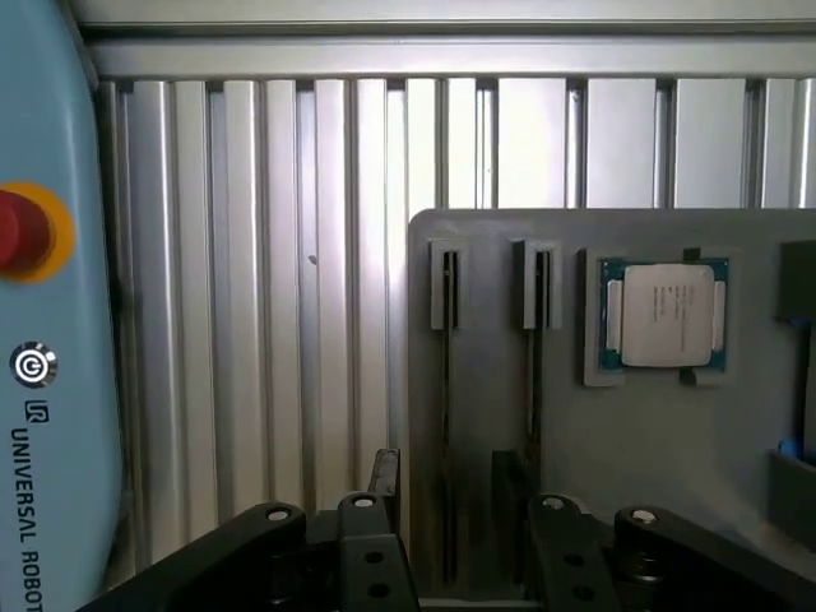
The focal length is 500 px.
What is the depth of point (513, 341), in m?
0.219
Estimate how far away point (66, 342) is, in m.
0.187
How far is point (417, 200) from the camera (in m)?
0.225
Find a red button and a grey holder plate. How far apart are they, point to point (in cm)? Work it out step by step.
Red button: at (23, 222), depth ≈ 16.8 cm
Grey holder plate: at (658, 440), depth ≈ 22.2 cm
Offset in the image plane ≈ 25.7 cm
Depth offset = 22.2 − 16.8 = 5.4 cm
Straight-line distance = √(offset in the image plane² + depth offset²) = √(25.7² + 5.4²) = 26.3 cm
